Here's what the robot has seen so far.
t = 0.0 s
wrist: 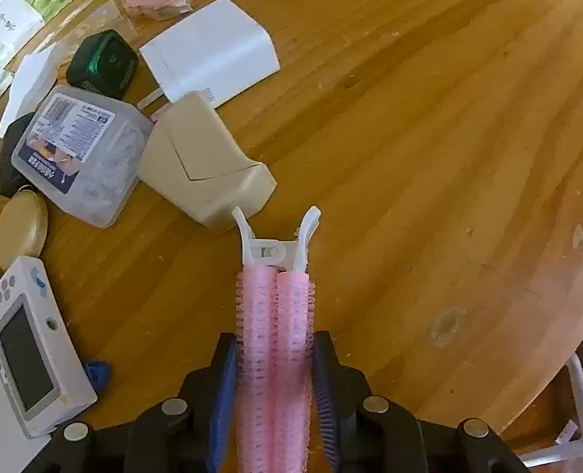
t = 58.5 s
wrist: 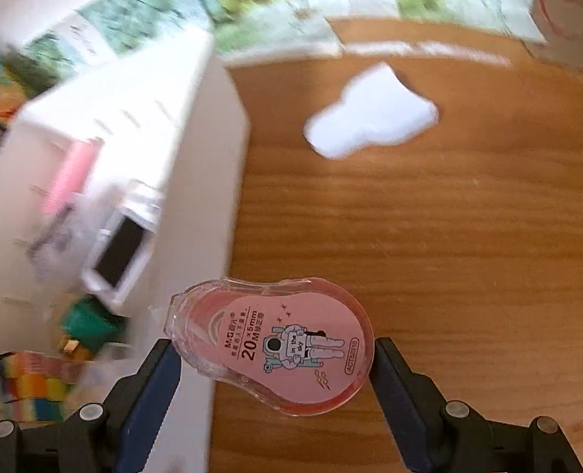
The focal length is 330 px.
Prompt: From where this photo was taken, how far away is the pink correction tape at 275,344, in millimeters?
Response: 98

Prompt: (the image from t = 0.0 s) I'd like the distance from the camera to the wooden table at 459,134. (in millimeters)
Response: 134

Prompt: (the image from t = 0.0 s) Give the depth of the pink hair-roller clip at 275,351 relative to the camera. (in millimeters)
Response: 105

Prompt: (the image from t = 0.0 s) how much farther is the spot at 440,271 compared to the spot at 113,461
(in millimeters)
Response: 67

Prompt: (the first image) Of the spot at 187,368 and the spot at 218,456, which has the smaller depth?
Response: spot at 218,456

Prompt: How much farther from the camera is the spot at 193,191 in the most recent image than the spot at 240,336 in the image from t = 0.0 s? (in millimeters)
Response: 61

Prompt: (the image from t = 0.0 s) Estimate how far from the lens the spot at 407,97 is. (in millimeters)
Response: 142

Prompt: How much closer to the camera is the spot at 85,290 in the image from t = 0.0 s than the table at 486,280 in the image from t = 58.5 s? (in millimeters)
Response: 29

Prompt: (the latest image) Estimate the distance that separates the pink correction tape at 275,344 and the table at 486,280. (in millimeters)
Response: 146

